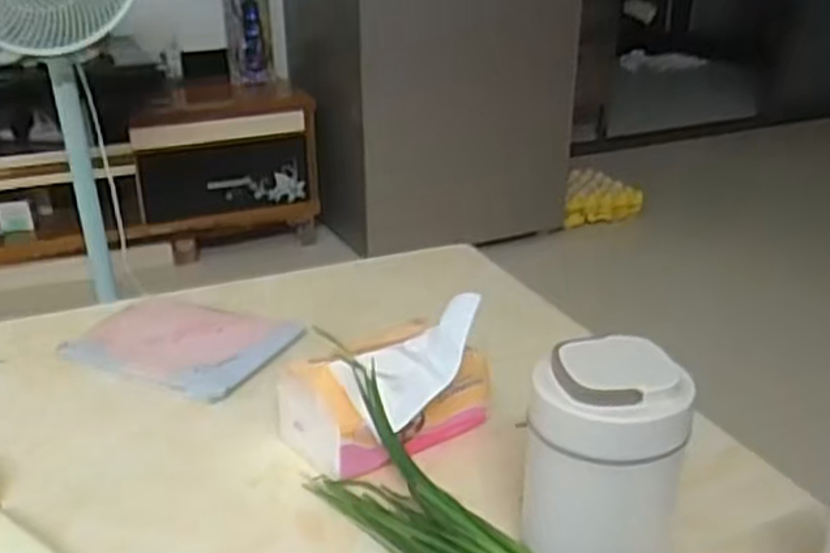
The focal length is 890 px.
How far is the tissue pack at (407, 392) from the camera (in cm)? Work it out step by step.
Edges: (283, 441), (480, 357)
Actual span: about 15.6 cm
Apparent span = sqrt((480 - 283)^2 + (441 - 357)^2) = 214 px
Depth = focal length * actual span / apparent span = 890 * 15.6 / 214 = 64.9 cm
